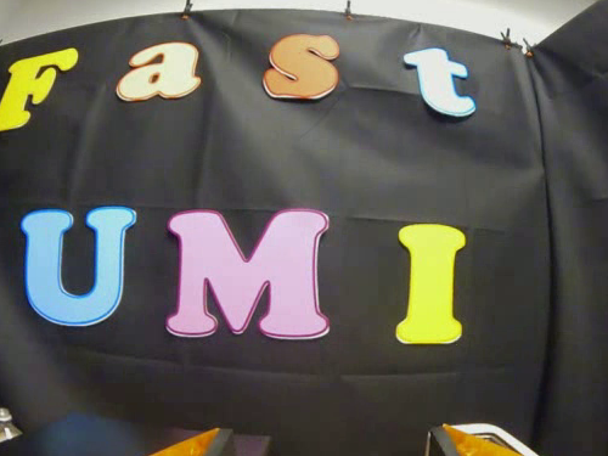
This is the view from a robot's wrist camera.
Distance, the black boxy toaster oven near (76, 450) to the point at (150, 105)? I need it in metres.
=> Approximately 0.890 m.
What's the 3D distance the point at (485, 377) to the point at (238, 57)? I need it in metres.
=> Approximately 1.108 m.
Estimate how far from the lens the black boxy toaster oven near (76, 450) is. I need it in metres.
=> Approximately 0.355 m.
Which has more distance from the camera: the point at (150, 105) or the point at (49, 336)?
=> The point at (150, 105).
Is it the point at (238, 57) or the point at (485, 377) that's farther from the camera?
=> The point at (238, 57).
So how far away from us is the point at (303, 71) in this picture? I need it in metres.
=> Approximately 0.972 m.
